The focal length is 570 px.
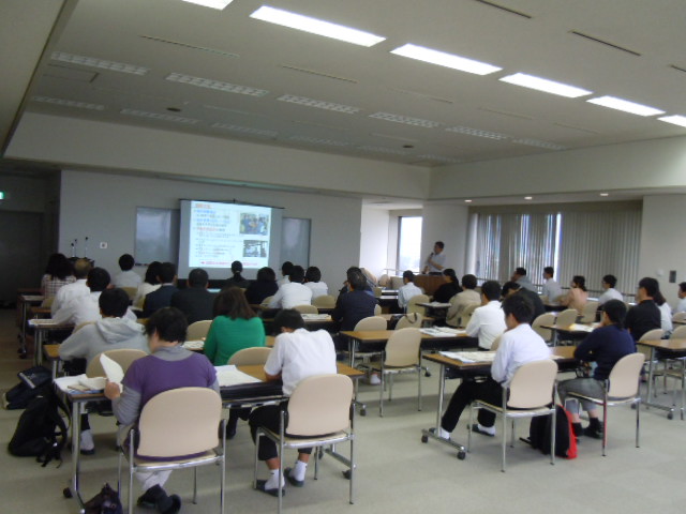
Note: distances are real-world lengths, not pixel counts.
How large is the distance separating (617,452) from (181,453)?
3713 millimetres

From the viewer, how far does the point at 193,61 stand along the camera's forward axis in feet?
19.6

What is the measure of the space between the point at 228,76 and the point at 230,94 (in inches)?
32.0

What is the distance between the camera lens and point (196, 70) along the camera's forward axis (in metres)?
6.25

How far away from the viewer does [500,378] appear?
4.33 m

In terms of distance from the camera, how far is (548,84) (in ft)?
20.4

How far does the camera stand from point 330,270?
13062mm

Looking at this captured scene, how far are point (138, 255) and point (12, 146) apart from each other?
294cm

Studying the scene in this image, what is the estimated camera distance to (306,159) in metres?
11.3

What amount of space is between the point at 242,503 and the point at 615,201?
10.3 metres

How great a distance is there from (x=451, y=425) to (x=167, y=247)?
7.79 m

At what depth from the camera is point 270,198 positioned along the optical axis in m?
12.2

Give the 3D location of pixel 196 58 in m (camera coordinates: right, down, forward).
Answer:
(-1.52, -2.06, 5.86)

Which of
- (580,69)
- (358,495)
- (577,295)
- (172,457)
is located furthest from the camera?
(577,295)

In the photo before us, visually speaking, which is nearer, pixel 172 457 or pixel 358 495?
pixel 172 457

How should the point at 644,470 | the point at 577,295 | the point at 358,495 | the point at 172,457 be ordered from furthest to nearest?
the point at 577,295 > the point at 644,470 > the point at 358,495 > the point at 172,457

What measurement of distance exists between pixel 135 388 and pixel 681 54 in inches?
204

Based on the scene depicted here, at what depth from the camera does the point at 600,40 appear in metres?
4.81

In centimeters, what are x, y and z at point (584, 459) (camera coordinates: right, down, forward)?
(196, 165, 459)

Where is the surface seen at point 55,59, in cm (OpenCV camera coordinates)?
(-309, -212, 606)

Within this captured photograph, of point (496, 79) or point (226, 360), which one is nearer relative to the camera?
point (226, 360)

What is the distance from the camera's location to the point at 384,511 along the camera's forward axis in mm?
3510

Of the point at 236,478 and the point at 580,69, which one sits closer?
the point at 236,478
